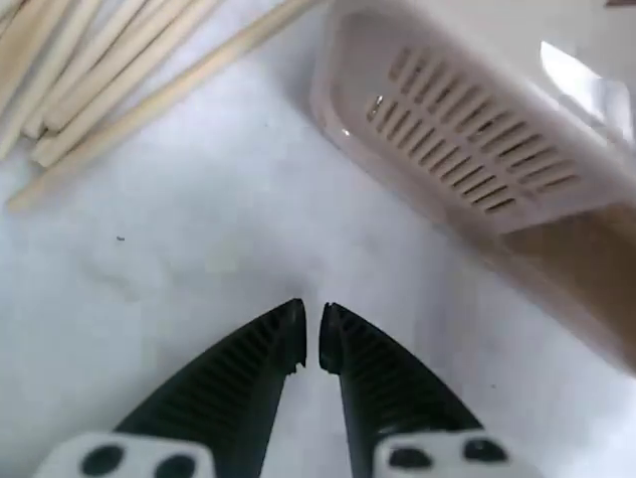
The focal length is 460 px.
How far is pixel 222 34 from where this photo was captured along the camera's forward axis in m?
0.164

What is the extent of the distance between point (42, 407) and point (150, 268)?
56mm

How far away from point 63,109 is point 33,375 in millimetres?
88

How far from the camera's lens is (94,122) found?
153mm

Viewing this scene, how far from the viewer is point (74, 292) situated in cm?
15.2

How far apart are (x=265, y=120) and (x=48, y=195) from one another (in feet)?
0.256

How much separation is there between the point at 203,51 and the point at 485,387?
0.523 feet

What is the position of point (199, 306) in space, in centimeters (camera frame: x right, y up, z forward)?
(-4.1, -2.3, 15.8)

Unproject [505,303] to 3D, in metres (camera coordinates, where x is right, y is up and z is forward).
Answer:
(0.071, -0.024, 0.174)

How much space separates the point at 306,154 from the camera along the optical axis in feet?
0.555

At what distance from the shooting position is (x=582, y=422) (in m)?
0.174

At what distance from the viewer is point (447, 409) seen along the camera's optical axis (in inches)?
3.53

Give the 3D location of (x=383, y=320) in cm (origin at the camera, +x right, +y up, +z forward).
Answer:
(2.4, -3.0, 16.7)

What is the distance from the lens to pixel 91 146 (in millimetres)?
153

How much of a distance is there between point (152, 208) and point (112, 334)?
44mm

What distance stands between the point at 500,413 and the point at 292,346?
0.310 ft

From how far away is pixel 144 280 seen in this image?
0.156 meters

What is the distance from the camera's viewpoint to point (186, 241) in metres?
0.159
